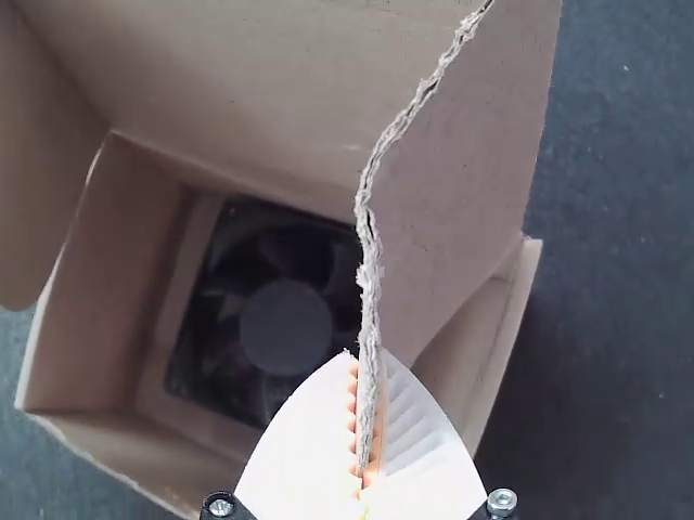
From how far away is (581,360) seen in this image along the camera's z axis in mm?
252

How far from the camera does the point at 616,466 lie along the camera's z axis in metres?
0.239

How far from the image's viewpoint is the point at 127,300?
273mm

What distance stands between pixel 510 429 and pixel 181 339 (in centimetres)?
16.6

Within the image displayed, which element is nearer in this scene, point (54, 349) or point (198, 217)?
point (54, 349)

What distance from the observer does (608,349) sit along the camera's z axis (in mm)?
251

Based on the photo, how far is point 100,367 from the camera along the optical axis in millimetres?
263

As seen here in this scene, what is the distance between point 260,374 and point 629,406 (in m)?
0.175

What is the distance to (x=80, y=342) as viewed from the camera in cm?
24.7

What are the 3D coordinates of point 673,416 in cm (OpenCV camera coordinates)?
(15.1, 6.8, 23.7)

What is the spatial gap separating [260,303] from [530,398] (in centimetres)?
13.1

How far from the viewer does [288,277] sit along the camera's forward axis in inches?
10.93

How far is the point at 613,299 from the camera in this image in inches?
10.01

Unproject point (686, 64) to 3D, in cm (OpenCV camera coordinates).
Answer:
(18.8, -11.8, 26.7)

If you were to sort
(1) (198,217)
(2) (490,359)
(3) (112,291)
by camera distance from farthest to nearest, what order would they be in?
(1) (198,217)
(3) (112,291)
(2) (490,359)

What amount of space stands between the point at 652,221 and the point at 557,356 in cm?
8.2

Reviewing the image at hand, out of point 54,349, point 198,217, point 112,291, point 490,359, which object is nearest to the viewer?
point 490,359

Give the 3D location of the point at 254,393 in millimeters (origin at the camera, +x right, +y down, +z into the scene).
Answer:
(-48, 58, 277)

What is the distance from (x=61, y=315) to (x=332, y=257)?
12.9cm

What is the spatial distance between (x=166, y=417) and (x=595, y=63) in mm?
294

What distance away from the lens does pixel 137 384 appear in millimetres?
292

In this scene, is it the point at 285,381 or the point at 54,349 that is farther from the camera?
the point at 285,381
